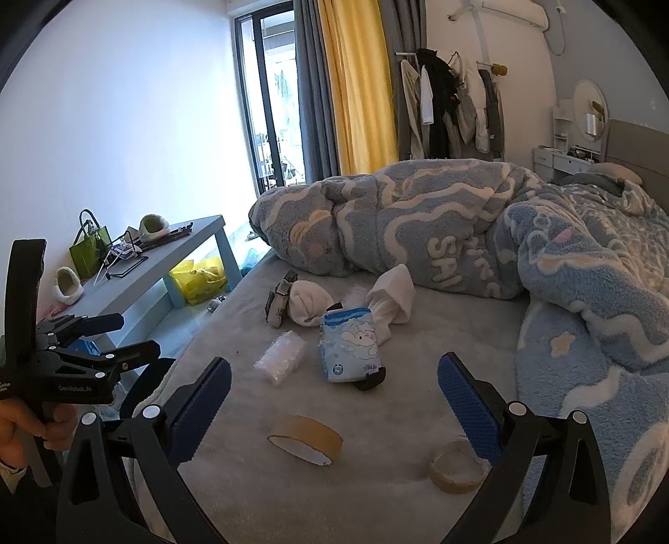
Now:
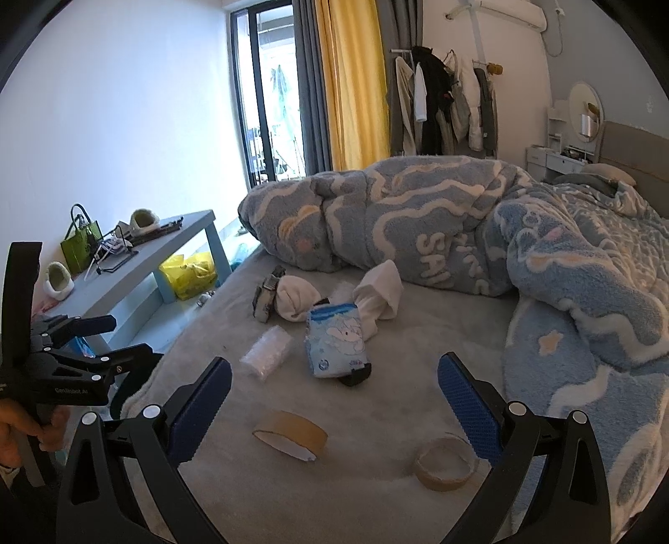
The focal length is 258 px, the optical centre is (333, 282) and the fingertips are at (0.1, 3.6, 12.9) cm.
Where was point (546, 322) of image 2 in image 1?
[557, 324]
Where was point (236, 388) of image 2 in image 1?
[248, 392]
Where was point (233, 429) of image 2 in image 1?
[246, 433]
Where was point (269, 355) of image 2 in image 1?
[283, 360]
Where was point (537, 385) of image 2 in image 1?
[549, 386]
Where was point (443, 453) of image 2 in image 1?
[457, 456]
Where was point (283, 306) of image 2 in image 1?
[296, 310]
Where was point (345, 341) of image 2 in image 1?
[359, 346]
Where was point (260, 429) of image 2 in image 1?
[275, 433]
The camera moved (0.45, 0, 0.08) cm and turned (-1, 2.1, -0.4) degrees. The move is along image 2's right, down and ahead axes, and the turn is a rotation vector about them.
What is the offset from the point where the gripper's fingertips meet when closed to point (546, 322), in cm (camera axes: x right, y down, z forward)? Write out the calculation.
Same point in image 1: (557, 324)
Lens distortion: too large to triangulate
Estimated depth ≈ 20.6 cm
Right of the camera ≈ 23.1 cm
Down from the camera ≈ 4.3 cm
From the fingertips = (right, down, depth) - fingertips = (23.1, 4.3, 20.6) - (0.1, 3.6, 12.9) = (23.0, 0.7, 7.7) cm
Between the fingers? no
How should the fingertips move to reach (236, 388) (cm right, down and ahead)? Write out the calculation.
Same point in image 1: (248, 392)
Lens distortion: too large to triangulate
Estimated depth ≈ 23.7 cm
Right of the camera ≈ -10.1 cm
Down from the camera ≈ 11.0 cm
From the fingertips = (right, down, depth) - fingertips = (-10.1, 11.0, 23.7) - (0.1, 3.6, 12.9) = (-10.2, 7.4, 10.8) cm
Between the fingers? no
